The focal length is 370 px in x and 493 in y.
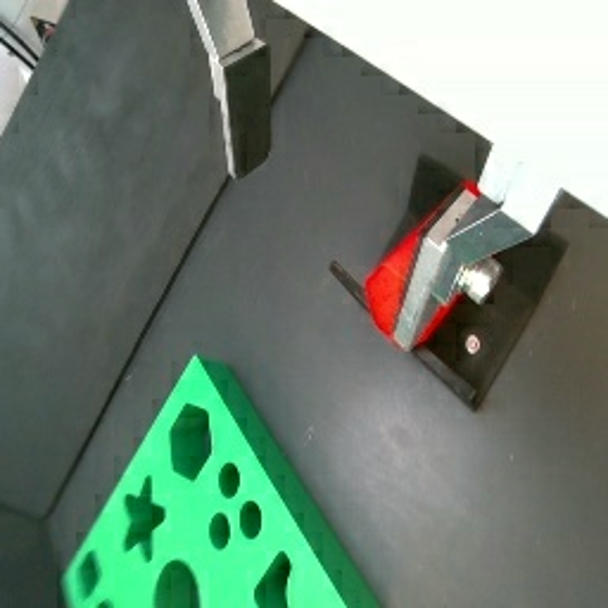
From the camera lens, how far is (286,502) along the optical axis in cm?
29.3

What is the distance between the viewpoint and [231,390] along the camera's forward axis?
0.363 metres

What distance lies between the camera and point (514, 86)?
64 mm

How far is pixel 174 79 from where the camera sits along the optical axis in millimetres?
412

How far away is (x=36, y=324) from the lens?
43.3cm

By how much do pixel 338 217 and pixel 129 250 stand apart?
9.82 inches

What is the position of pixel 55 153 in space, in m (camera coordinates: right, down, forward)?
(-0.264, -0.126, 0.404)

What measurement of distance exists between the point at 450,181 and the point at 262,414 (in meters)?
0.232

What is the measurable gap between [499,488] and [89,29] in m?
0.500

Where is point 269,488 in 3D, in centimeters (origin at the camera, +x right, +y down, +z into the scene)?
(-2.2, 10.9, 29.6)

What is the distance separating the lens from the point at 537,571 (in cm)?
24.9

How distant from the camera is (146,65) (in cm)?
40.4

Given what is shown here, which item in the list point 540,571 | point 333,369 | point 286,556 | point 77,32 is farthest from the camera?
point 77,32

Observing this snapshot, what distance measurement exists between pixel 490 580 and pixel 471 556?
0.015 metres

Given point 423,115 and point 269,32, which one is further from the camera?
point 269,32

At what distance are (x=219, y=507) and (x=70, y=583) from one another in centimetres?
19.5

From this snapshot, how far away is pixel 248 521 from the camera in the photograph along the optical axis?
0.312 meters

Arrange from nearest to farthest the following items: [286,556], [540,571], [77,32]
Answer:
1. [540,571]
2. [286,556]
3. [77,32]

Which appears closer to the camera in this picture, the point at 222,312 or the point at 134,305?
the point at 222,312

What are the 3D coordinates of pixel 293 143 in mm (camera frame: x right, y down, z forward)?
(-4, -138, 419)

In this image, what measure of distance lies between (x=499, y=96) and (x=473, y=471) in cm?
26.2

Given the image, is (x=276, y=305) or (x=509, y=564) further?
(x=276, y=305)

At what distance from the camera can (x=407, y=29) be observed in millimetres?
75
